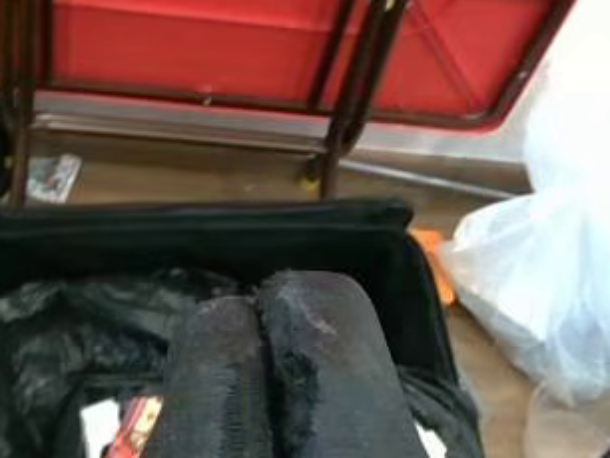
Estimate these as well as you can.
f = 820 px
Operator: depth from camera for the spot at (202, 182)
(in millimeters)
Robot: 1116
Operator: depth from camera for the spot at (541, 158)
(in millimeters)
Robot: 1085
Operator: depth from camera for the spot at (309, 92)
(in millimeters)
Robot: 996
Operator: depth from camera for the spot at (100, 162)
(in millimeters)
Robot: 1099
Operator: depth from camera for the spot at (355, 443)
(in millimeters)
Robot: 71
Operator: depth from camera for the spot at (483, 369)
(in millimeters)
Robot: 1090
